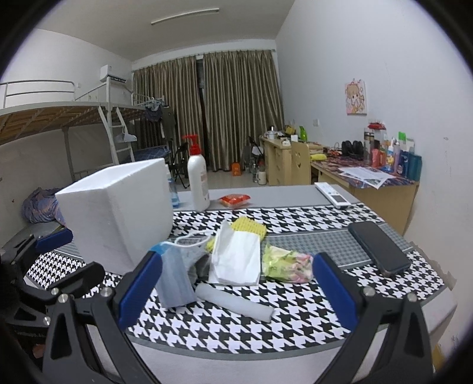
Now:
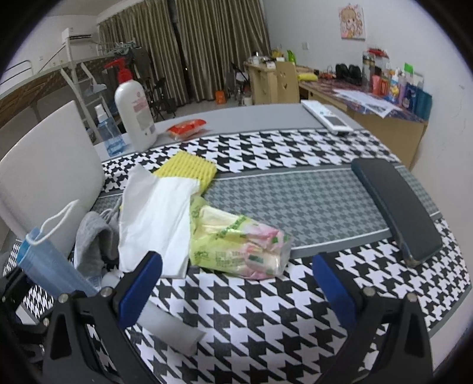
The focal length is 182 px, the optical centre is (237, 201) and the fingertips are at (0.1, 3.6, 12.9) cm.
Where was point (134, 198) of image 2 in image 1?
[223, 240]
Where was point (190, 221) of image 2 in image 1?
[264, 253]
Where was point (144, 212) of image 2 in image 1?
[229, 248]
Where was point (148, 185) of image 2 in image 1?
[230, 233]
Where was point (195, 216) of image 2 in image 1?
[267, 250]
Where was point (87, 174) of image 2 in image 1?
[169, 218]
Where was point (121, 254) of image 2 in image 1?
[216, 270]
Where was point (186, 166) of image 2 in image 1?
[249, 226]
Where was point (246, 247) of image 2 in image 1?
[294, 265]
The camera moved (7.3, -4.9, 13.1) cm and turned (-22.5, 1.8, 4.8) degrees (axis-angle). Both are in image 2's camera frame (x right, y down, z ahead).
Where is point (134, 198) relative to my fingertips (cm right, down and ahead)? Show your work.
Same point in image 1: (223, 240)
Lens distortion: too large to triangulate
Depth by eye: about 16.3 cm
Right of the camera: about -10.4 cm
Down from the camera: about -0.2 cm
From the fingertips = (right, down, depth) - fingertips = (-10.4, -0.2, 16.3) - (0.1, 3.6, 12.9) = (-10.5, -3.8, 3.4) cm
Is that point where the fingertips would close? no
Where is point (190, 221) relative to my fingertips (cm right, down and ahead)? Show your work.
Same point in image 1: (264, 253)
Lens distortion: small
With the camera's turn undone = (264, 253) rotated by (22.5, -1.8, -4.8) degrees = (259, 178)
Parallax in x = 259 - 190 = 69 px
Pixels from centre = 259 - 237 = 22 px
Depth = (focal length * move right - pixels from centre * move ahead) / parallax = (182 * 7.3 - 22 * 13.1) / 69 = (1328.6 - 288.2) / 69 = 1040.4 / 69 = 15.1 cm
Right of the camera = (x - centre x) * depth / focal length = (190 - 237) * 15.1 / 182 = -3.9 cm
Down from the camera = (y - centre y) * depth / focal length = (221 - 201) * 15.1 / 182 = 1.7 cm
From the fingertips = (right, down, depth) - fingertips = (-3.9, 1.7, 15.1) - (0.1, 3.6, 12.9) = (-4.0, -1.9, 2.2) cm
Is that point where the fingertips would close? no
